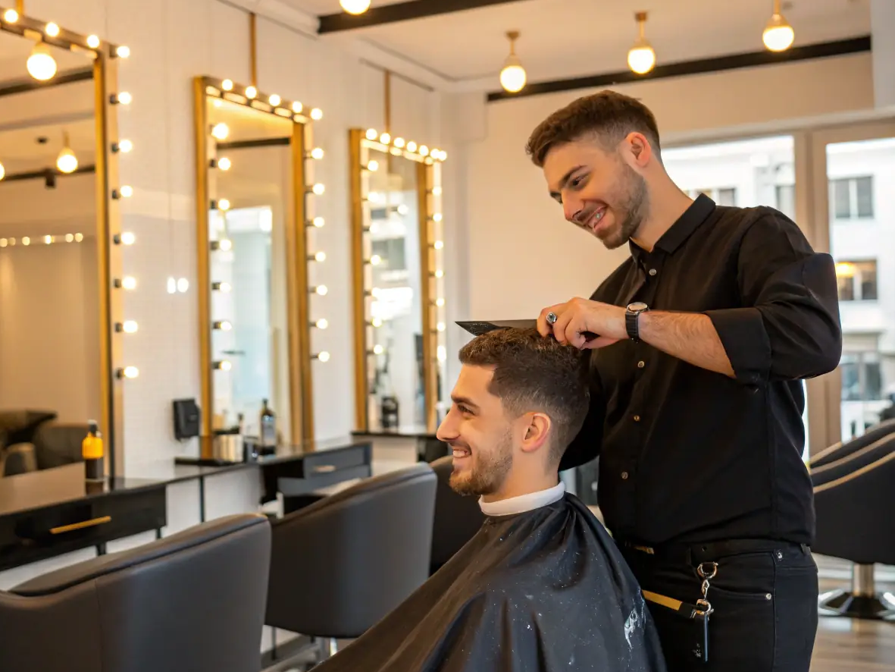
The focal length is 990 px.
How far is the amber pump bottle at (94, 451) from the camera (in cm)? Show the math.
Edge pixels: (93, 421), (92, 481)
Actual span: about 18.6 cm
Apparent span = sqrt((93 - 92)^2 + (481 - 421)^2) = 60 px
Distance from the camera = focal length * actual span / apparent span = 990 * 18.6 / 60 = 306.9 cm
